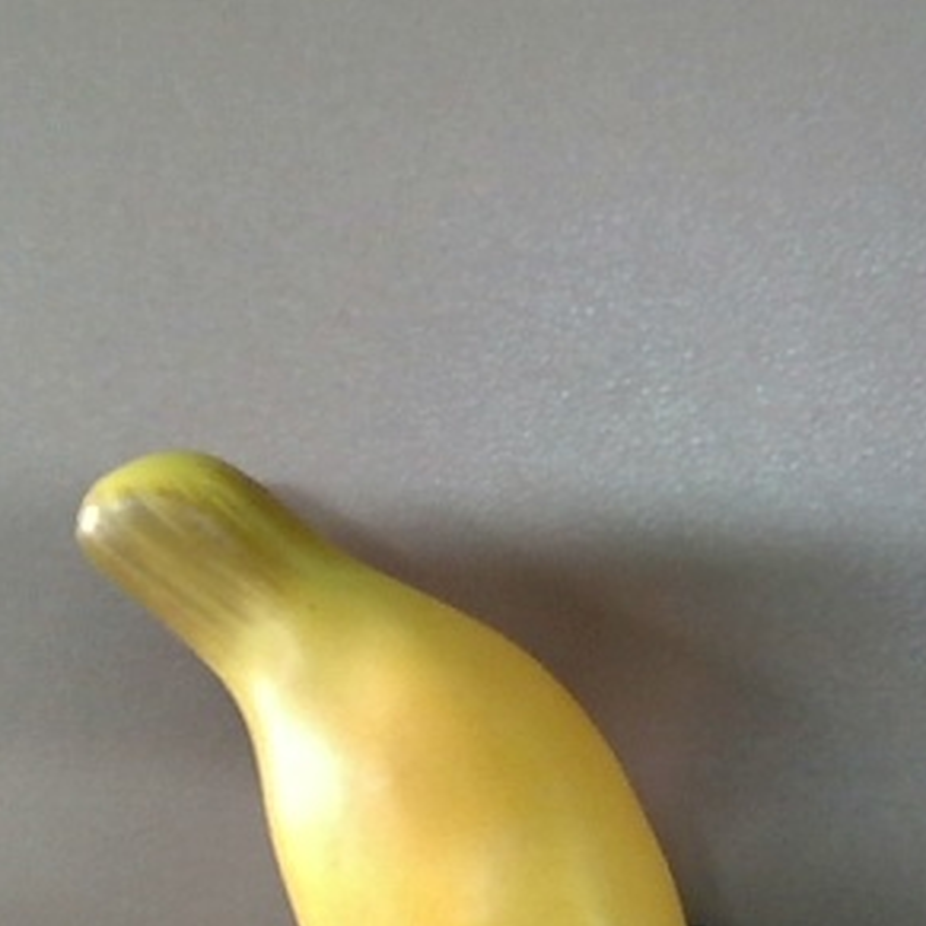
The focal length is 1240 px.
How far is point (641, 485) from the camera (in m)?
0.148
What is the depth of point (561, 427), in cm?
14.9
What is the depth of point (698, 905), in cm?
15.0
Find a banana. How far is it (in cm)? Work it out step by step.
Position in the image: (482, 889)
Edge pixels: (294, 903), (625, 781)
Span in the image = √((625 - 294)² + (903 - 781)²) = 353 px
Actual span ≈ 3.4 cm
Distance = focal length × actual span / span in the image = 1240 × 3.4 / 353 = 11.9 cm
